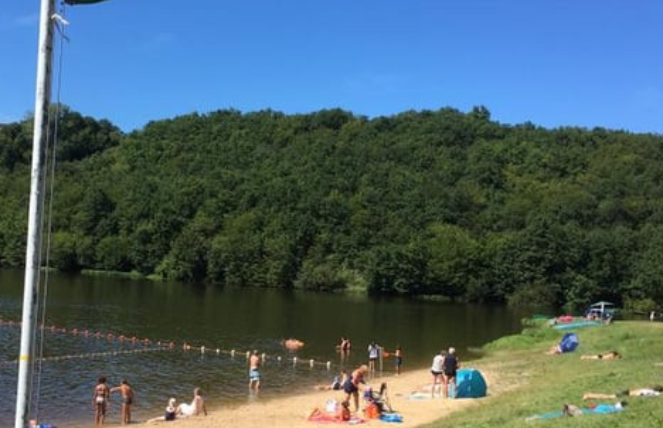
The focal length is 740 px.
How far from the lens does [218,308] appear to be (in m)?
76.9

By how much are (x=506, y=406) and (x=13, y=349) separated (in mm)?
30054

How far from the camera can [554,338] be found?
179ft

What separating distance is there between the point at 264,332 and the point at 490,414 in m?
36.9

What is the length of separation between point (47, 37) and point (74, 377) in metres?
31.5

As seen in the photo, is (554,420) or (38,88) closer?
(38,88)

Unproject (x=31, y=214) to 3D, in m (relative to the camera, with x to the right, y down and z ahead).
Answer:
(-2.88, 0.01, 6.90)

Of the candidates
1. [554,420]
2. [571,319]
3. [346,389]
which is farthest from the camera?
[571,319]

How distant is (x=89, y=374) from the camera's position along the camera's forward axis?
36129mm

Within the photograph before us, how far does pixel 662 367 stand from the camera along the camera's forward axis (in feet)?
97.4

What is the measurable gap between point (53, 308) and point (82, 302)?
7.49 metres

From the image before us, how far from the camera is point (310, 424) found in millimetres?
26264

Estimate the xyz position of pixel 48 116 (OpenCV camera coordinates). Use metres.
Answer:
(-2.78, -0.95, 7.09)

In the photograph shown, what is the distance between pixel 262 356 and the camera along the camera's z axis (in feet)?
147

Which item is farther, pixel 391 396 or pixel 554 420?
pixel 391 396

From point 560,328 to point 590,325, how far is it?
2139mm

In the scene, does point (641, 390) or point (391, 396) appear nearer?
point (641, 390)

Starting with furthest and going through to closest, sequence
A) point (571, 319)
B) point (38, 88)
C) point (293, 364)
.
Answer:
point (571, 319)
point (293, 364)
point (38, 88)

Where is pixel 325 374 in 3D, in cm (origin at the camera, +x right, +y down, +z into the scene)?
(-39, 896, 4116)

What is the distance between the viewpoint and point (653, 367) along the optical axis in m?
30.2

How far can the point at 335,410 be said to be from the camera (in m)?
27.2

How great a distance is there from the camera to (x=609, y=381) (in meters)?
26.8

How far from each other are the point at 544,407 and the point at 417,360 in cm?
2726
